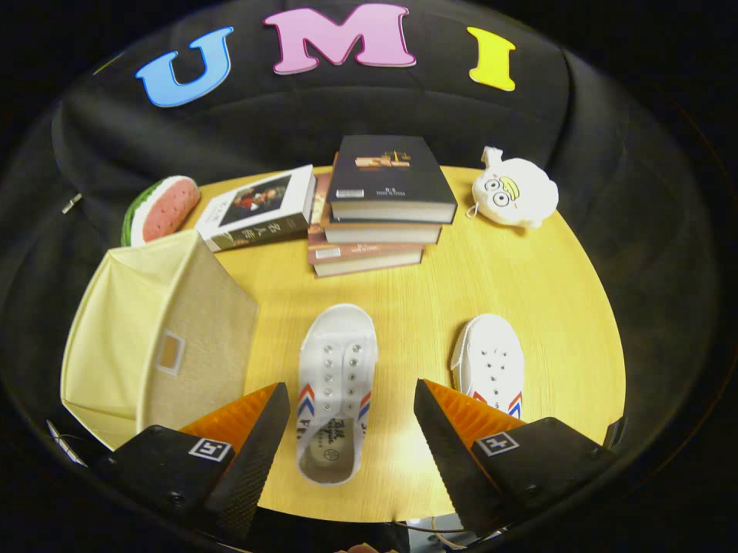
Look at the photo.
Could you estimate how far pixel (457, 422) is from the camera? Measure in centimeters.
9.1 cm

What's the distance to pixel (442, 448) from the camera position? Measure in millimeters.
86 mm

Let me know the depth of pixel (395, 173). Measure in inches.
14.1 in

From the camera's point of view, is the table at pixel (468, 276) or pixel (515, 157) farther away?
pixel (515, 157)

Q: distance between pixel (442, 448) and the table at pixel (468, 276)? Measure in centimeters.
32.9 cm

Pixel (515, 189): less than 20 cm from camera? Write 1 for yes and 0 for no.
0

